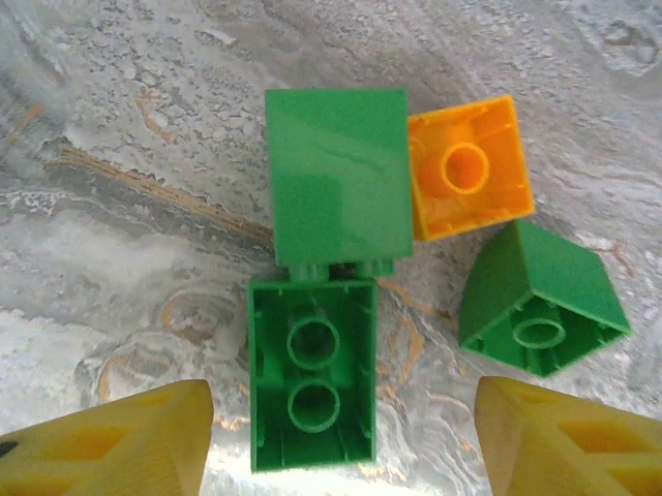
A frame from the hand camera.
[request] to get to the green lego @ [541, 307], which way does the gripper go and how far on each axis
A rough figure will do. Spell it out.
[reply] Right: fifty-four millimetres, up: ten millimetres, forward: twenty-three millimetres
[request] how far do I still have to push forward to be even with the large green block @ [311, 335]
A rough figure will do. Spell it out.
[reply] Nineteen millimetres
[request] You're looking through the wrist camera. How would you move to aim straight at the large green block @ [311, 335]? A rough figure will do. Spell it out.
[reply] Left: eight millimetres, up: four millimetres
